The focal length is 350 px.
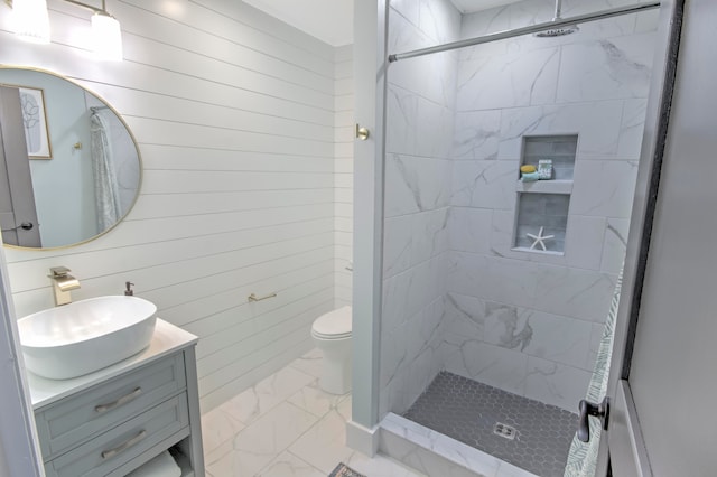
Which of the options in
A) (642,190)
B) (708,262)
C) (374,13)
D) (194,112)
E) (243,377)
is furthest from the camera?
(243,377)

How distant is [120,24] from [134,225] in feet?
3.14

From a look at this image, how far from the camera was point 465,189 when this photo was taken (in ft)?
8.21

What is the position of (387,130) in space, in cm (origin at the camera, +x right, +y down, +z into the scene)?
(14, -53, 174)

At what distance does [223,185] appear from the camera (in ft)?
7.34

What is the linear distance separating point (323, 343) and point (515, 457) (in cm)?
130

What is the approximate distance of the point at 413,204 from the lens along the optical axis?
205 cm

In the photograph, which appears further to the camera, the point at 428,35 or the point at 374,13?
the point at 428,35

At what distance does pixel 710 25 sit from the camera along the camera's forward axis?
1.41 ft

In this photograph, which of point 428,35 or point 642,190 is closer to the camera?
point 642,190

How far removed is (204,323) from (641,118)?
2762mm

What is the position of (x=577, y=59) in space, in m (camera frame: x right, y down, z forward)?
(1.25, -1.02, 2.03)

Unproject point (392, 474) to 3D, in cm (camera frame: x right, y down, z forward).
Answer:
(18, 126, 189)

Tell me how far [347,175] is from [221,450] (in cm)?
213

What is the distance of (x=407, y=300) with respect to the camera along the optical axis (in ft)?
7.00

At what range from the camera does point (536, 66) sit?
2.16 m

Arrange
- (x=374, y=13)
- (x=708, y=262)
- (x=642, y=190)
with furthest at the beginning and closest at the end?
(x=374, y=13) → (x=642, y=190) → (x=708, y=262)

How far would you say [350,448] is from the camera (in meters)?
2.05

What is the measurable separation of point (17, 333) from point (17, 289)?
1301mm

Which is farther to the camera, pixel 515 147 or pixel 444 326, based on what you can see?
pixel 444 326

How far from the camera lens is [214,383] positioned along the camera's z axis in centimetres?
233

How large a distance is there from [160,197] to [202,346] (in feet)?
3.13

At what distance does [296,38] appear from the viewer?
2.56 meters
